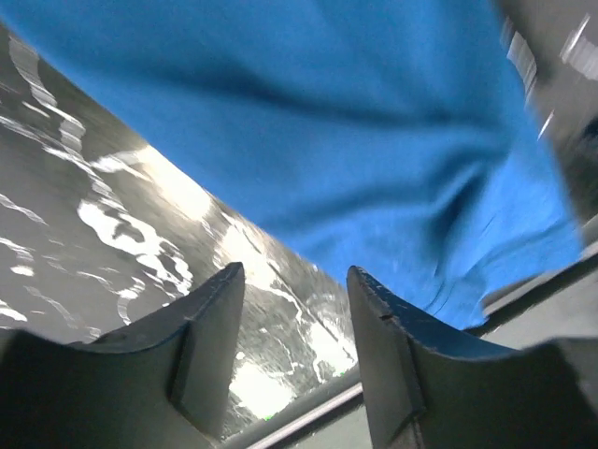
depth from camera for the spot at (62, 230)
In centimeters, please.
Close to 19.8 centimeters.
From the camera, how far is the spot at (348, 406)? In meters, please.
About 0.293 meters from the camera.
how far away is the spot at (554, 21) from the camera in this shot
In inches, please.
I'd say 7.3 inches.
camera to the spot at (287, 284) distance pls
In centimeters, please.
Close to 23.3 centimeters.
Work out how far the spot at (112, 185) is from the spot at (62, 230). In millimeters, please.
I get 40 millimeters.
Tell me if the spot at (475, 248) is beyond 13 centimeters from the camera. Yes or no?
Yes
